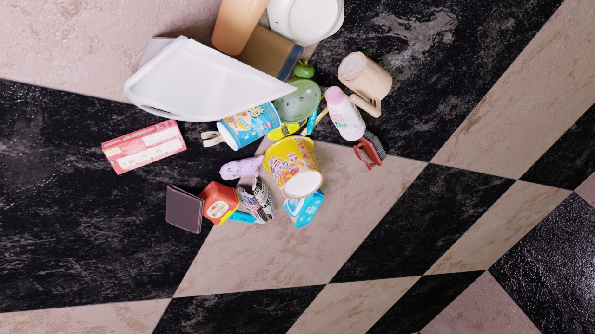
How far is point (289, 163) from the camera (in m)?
1.010
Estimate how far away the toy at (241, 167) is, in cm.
104.0
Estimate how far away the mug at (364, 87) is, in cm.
96.9
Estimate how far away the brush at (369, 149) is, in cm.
119.8
